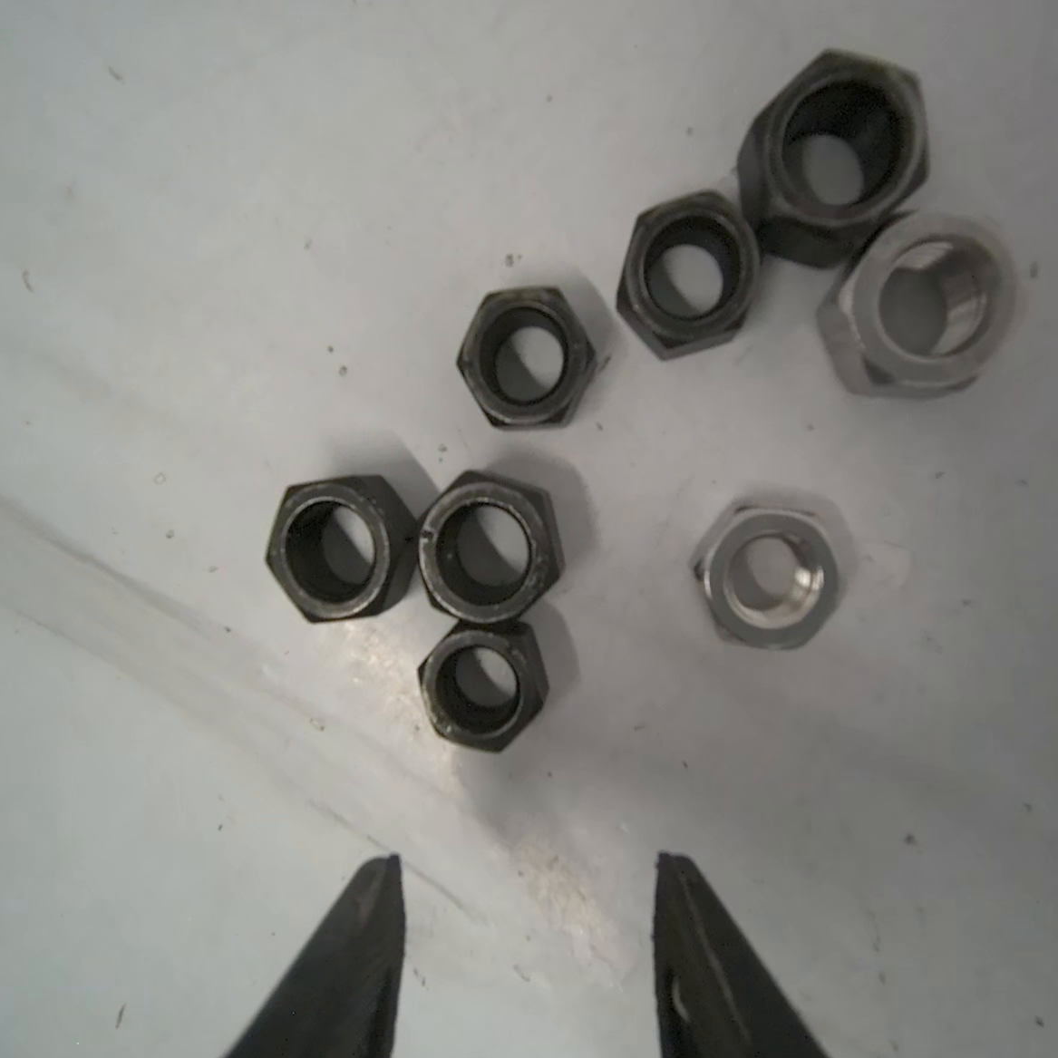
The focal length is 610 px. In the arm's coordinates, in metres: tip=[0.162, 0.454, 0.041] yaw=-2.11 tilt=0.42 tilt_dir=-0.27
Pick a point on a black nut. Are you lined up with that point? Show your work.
Black nut: at (855, 100)
Where the gripper would land: (549, 823)
Offset right in the picture ~ 0.046 m
Offset up in the picture ~ 0.112 m
Picture right, in the arm's axes = (cos(yaw), sin(yaw)) = (cos(-2.11), sin(-2.11)) = (-0.513, -0.858)
Picture up, in the arm's axes = (-sin(yaw), cos(yaw)) = (0.858, -0.513)
Move = offset right * picture right + offset up * picture up = 0.046 * (-0.513, -0.858) + 0.112 * (0.858, -0.513) = (0.072, -0.097) m
Target = tip + move = (0.162, 0.454) + (0.072, -0.097) = (0.234, 0.357) m
Length of the move = sqrt(0.072**2 + (-0.097)**2) = 0.121 m
Lined up (within 0.02 m)? 0.121 >= 0.02, so no
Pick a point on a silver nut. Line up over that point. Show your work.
Silver nut: at (946, 251)
Where the gripper would land: (549, 823)
Offset right in the picture ~ 0.060 m
Offset up in the picture ~ 0.092 m
Picture right, in the arm's axes = (cos(yaw), sin(yaw)) = (cos(-2.11), sin(-2.11)) = (-0.513, -0.858)
Picture up, in the arm's axes = (-sin(yaw), cos(yaw)) = (0.858, -0.513)
Move = offset right * picture right + offset up * picture up = 0.060 * (-0.513, -0.858) + 0.092 * (0.858, -0.513) = (0.048, -0.099) m
Target = tip + move = (0.162, 0.454) + (0.048, -0.099) = (0.210, 0.355) m
Length of the move = sqrt(0.048**2 + (-0.099)**2) = 0.110 m
Lined up before the move (within 0.02 m)? 0.110 >= 0.02, so no
